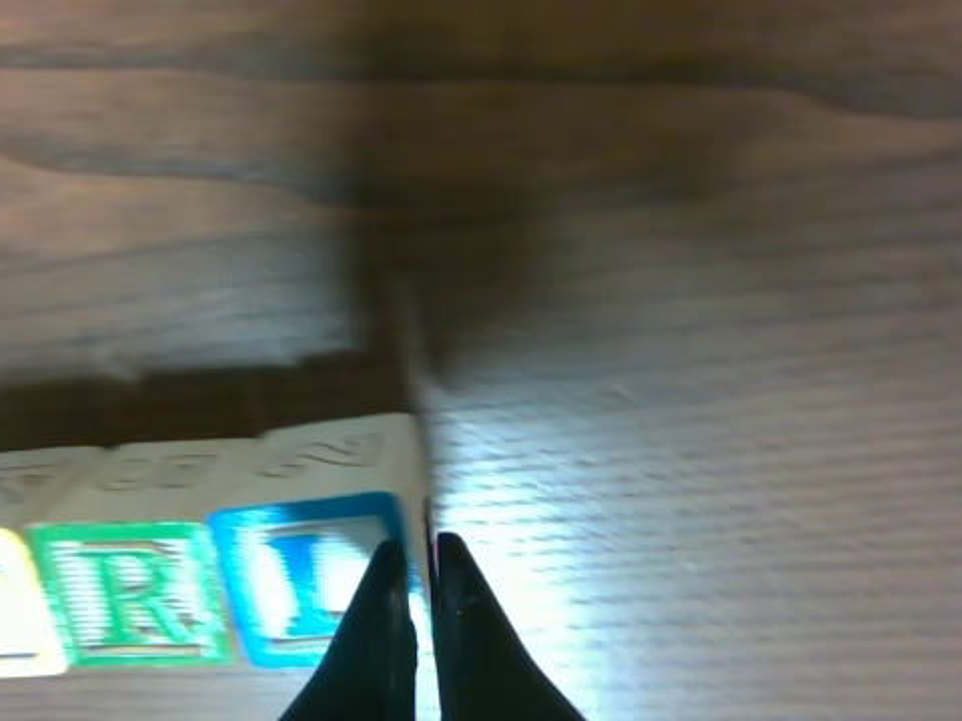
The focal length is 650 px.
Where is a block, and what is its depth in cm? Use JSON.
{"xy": [121, 541], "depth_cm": 10.1}
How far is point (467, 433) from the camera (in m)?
0.12
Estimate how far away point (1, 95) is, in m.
0.11
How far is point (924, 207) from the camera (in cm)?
10.4
